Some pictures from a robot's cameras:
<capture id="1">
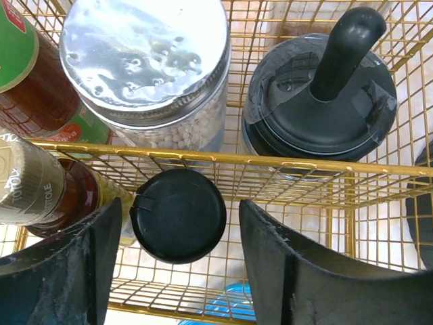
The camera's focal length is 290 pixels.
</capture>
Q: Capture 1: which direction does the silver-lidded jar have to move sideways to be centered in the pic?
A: Right
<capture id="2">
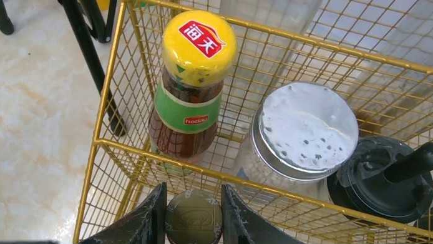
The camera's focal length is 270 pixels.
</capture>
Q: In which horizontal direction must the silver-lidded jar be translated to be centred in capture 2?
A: Left
